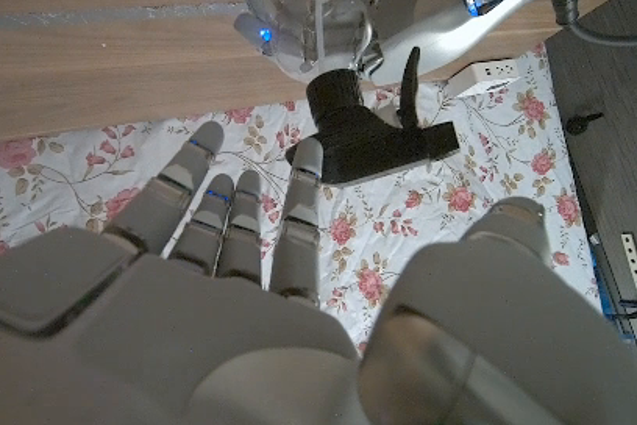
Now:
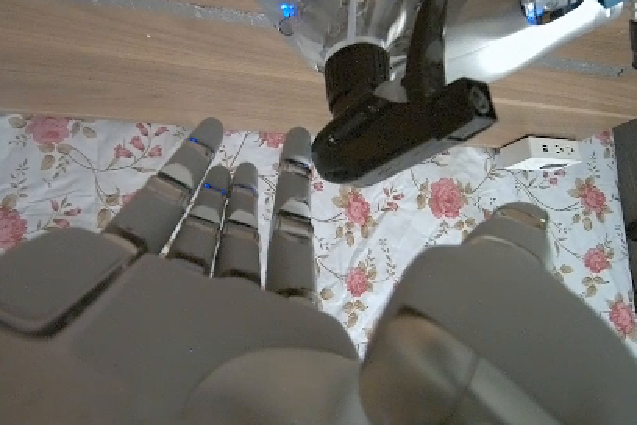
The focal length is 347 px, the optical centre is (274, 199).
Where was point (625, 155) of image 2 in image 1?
[558, 58]
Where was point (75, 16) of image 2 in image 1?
[27, 40]
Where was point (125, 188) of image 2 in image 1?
[106, 194]
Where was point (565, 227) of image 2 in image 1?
[513, 139]
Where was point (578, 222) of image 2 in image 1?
[523, 133]
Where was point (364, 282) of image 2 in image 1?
[347, 229]
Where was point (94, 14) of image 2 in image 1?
[46, 35]
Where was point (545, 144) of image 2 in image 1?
[488, 68]
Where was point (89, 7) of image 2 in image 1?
[40, 29]
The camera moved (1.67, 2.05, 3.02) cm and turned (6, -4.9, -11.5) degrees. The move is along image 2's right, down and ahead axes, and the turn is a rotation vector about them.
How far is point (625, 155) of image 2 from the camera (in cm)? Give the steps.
Same point in image 1: (558, 58)
Lens distortion: small, but non-square pixels can throw off triangulation
Depth ≈ 162.2 cm
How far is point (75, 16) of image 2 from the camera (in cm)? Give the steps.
Same point in image 1: (27, 40)
Lens distortion: small, but non-square pixels can throw off triangulation
Depth ≈ 36.4 cm
